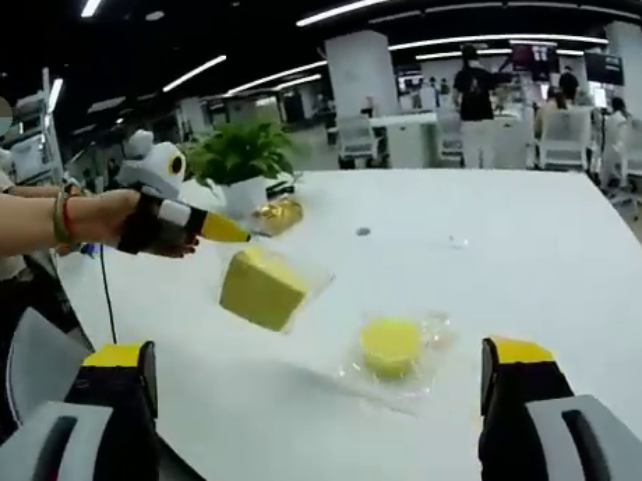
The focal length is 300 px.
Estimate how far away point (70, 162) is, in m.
4.595
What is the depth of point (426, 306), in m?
0.423
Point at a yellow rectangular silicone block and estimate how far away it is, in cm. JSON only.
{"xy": [263, 287], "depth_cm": 29.0}
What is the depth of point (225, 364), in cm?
37.9
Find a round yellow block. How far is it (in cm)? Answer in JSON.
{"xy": [390, 343], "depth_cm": 32.4}
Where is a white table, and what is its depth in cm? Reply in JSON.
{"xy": [539, 262], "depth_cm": 43.0}
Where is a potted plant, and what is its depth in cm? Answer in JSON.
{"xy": [239, 158], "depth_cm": 88.4}
